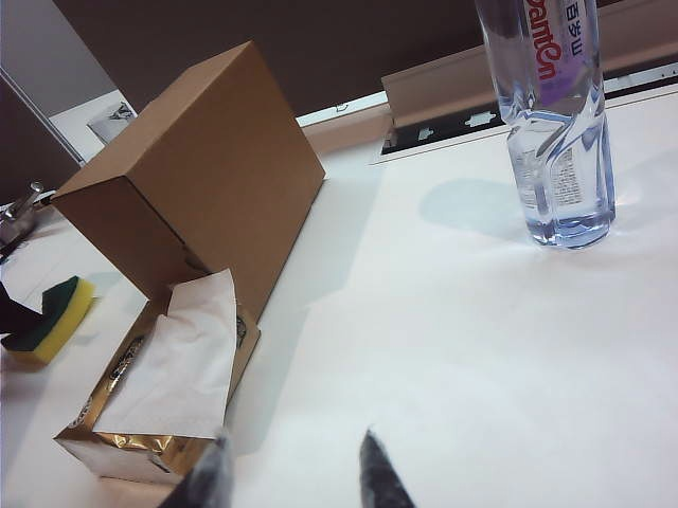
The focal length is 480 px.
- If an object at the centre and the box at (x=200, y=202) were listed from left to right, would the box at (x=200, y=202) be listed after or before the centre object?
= before
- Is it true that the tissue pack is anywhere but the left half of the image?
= no
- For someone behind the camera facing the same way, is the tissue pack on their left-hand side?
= yes
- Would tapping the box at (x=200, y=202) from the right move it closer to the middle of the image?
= no
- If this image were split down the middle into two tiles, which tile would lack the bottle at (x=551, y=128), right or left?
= left
